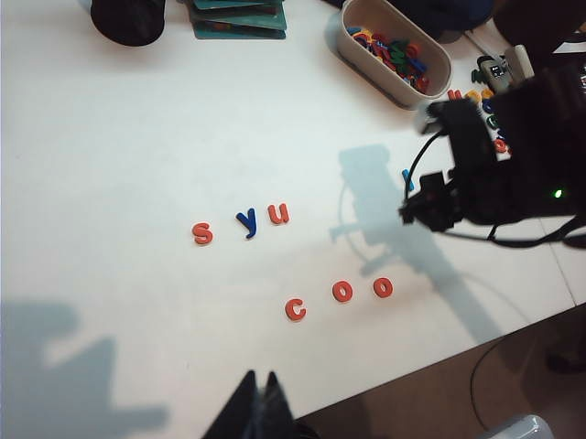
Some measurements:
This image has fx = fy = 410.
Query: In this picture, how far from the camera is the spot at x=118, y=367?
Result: 39.3 cm
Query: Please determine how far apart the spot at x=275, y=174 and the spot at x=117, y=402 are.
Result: 29.7 cm
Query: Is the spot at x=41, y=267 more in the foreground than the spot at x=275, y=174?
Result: yes
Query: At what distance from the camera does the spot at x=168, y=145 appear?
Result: 48.2 cm
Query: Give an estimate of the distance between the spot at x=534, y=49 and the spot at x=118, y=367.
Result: 86.1 cm
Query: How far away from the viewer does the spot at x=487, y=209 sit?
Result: 36.7 cm
